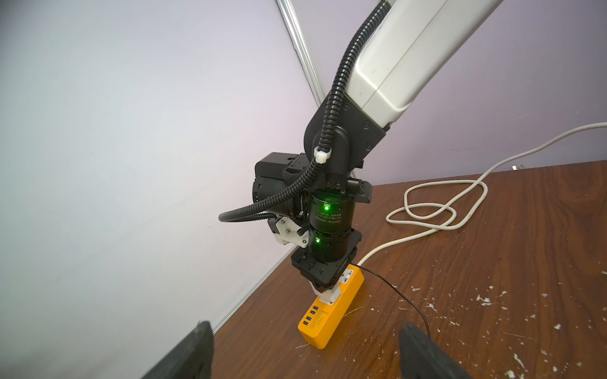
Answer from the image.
> How much farther forward along the gripper's pointing direction is the orange plastic power strip at (317,327) than the fingertips? Don't use digits.
seventeen centimetres
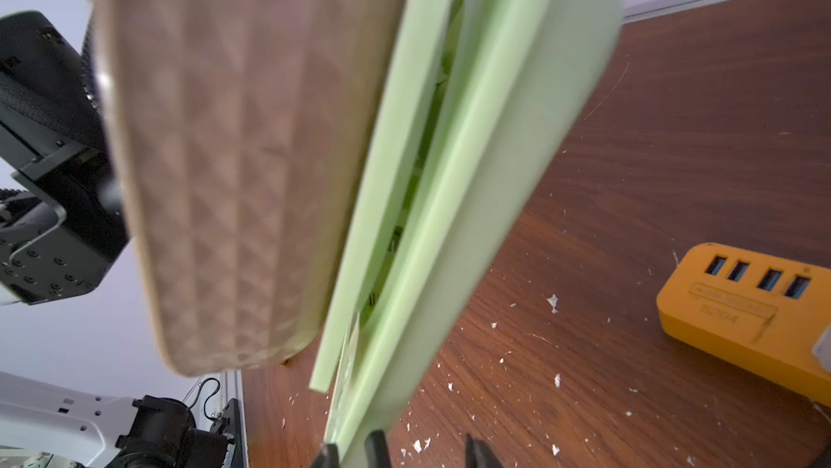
> How much farther forward along the gripper's pointing direction is the orange power strip at (744,304) than the fingertips? Don't use digits.
eight centimetres
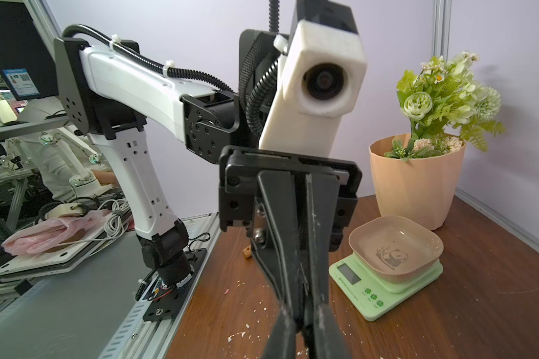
> How much farther forward along the gripper's pointing direction is the flower pot at (415,184) than the fingertips? Don't use digits.
thirty-six centimetres
